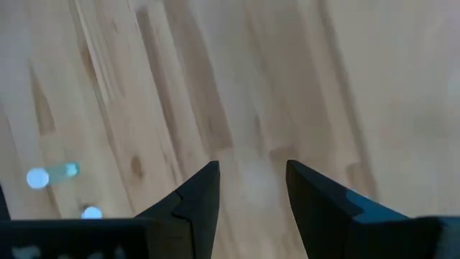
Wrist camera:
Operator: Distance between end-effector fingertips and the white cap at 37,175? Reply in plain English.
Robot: Close to 337 mm.
